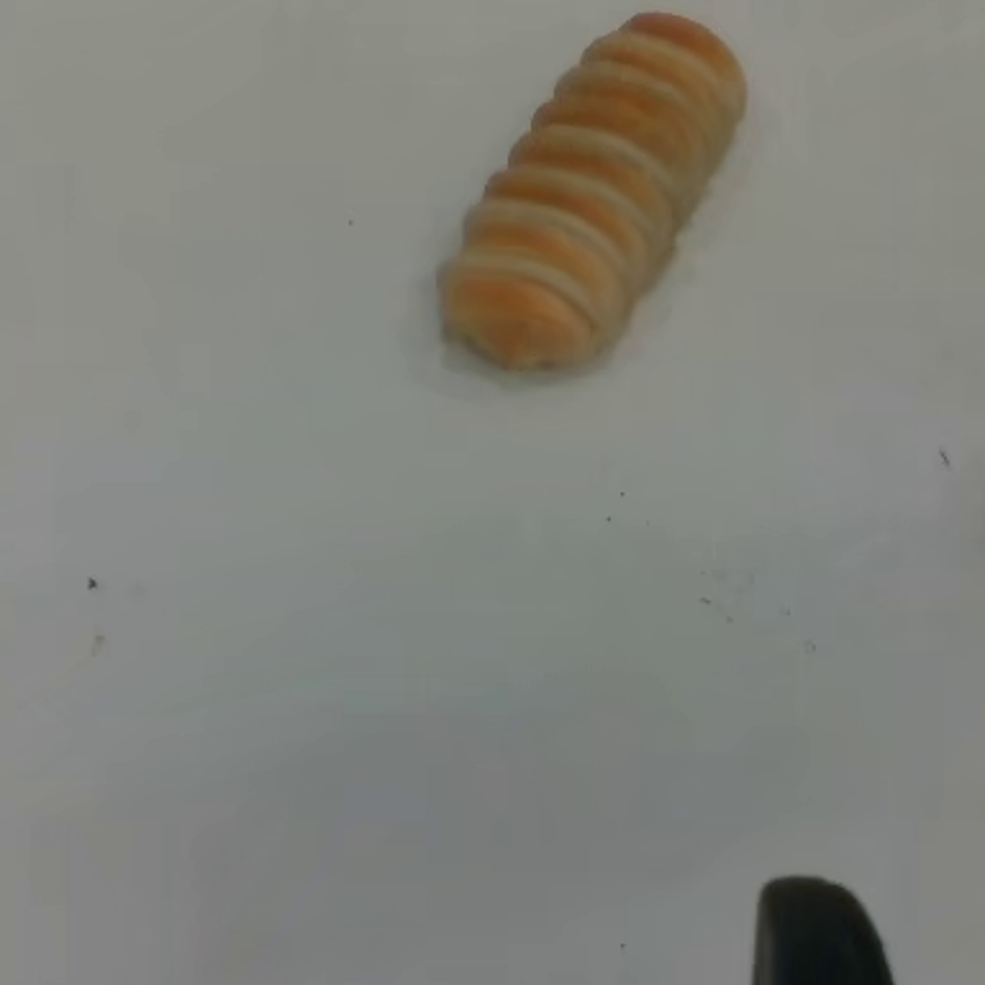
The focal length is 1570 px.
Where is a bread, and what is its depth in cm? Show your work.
Position in the image: (568, 237)
Edges: (516, 145), (672, 238)
Span in the image = √((672 − 516)² + (238 − 145)²) = 182 px
Actual span ≈ 6.2 cm
Distance from the camera = focal length × actual span ÷ span in the image = 1570 × 6.2 ÷ 182 = 53.5 cm
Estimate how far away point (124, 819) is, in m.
0.46
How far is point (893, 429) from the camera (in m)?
0.51
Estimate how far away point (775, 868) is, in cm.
43.9
